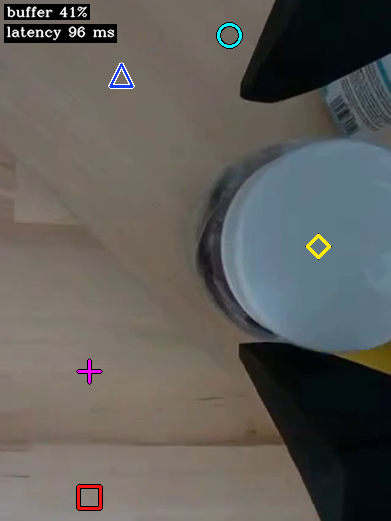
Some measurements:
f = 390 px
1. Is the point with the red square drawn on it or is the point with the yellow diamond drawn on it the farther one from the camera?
The point with the red square drawn on it
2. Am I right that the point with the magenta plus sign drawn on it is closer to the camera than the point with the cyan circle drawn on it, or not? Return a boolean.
False
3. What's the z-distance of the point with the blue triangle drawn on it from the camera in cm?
19.3 cm
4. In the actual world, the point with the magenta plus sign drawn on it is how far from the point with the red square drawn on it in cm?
8.2 cm
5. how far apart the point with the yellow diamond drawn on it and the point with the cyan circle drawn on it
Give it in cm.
15.7 cm
